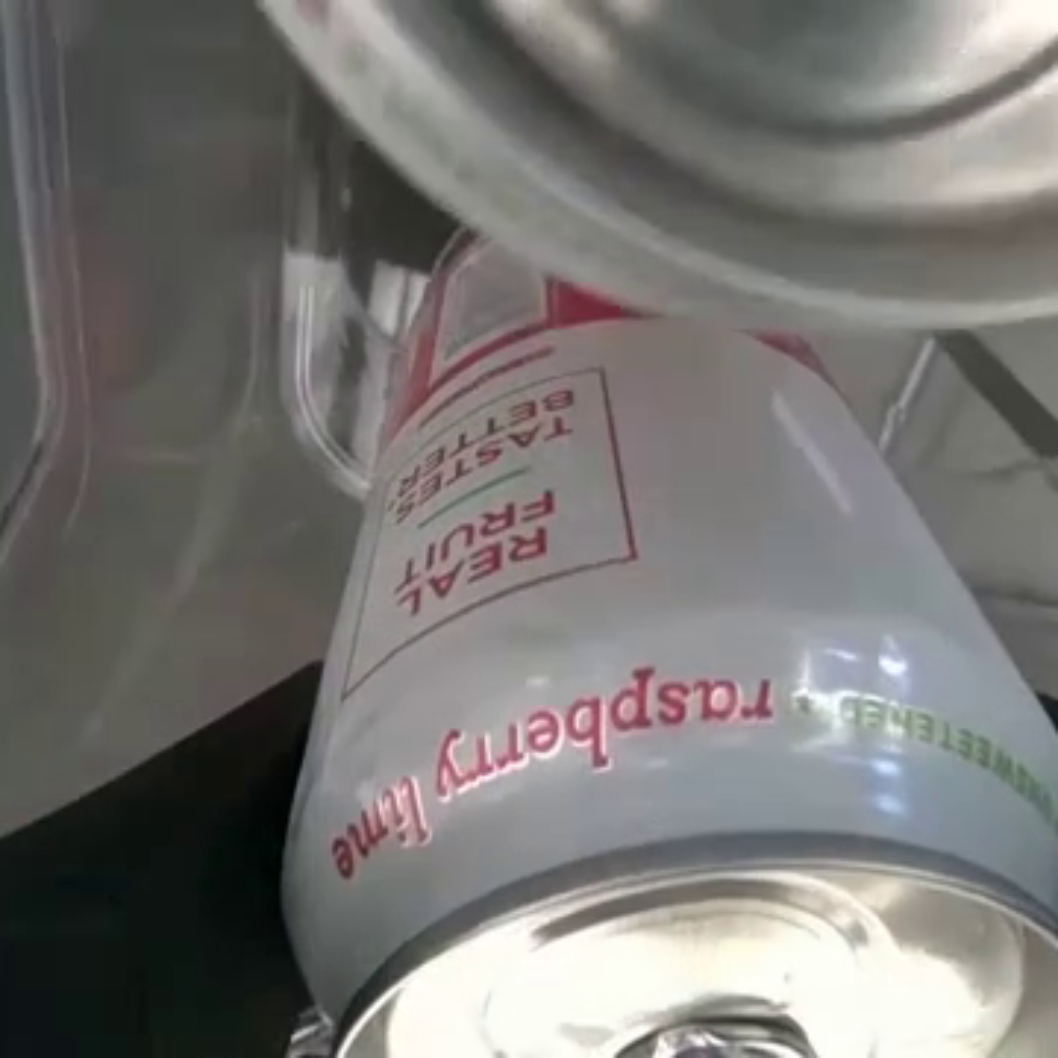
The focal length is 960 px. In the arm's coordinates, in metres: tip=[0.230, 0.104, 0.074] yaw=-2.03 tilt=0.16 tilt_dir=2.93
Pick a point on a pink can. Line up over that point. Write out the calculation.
Pink can: at (662, 739)
Going straight down, the gripper lands at: (668, 706)
Offset right in the image ≈ -0.005 m
Offset up in the image ≈ 0.026 m (measured parallel to the ground, though from here the point appears below the landing spot)
Image right, in the arm's axes = (cos(yaw), sin(yaw)) = (cos(-2.03), sin(-2.03)) = (-0.443, -0.896)
Image up, in the arm's axes = (-sin(yaw), cos(yaw)) = (0.896, -0.443)
Move = offset right × image right + offset up × image up = -0.005 × (-0.443, -0.896) + 0.026 × (0.896, -0.443) = (0.026, -0.007) m
New position = tip + move = (0.230, 0.104) + (0.026, -0.007) = (0.256, 0.097) m
Length of the move = √(0.026² + (-0.007)²) = 0.027 m
Lined up before the move (within 0.02 m)? 0.027 ≥ 0.02, so no
